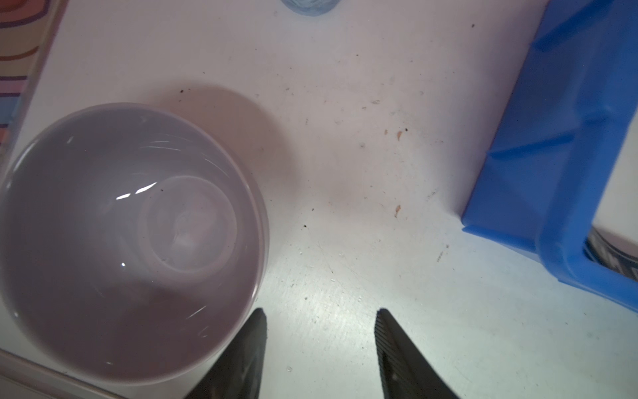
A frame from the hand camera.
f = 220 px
| depth reading for the grey bowl at 127,242 (cm) | 18.8 |
| fingertip-to-grey bowl at 127,242 lateral offset (cm; count right as positive) | -16.1 |
